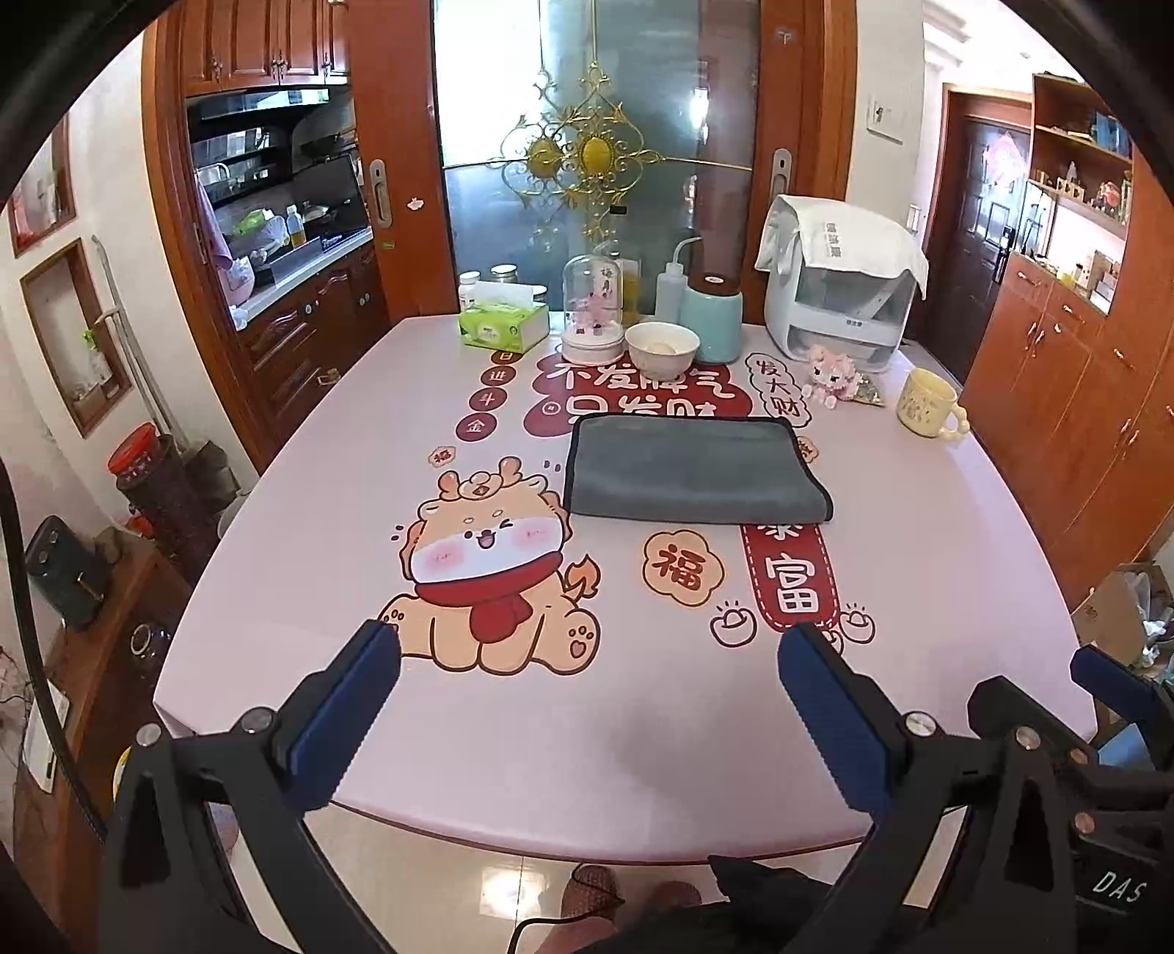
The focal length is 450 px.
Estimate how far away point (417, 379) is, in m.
0.694
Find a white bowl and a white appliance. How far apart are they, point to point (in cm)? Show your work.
White bowl: pixel (662, 349), depth ≈ 66.4 cm
White appliance: pixel (841, 310), depth ≈ 64.1 cm
Difference across the image ≈ 34.0 cm
Depth difference = 66.4 - 64.1 = 2.3 cm
Straight-line distance = √(difference across the image² + depth difference²) = √(34.0² + 2.3²) = 34.1 cm
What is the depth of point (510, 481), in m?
0.519
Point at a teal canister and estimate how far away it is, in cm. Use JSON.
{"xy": [711, 310], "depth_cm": 64.1}
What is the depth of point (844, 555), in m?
0.432
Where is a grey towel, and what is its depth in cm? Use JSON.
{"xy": [629, 468], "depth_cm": 50.5}
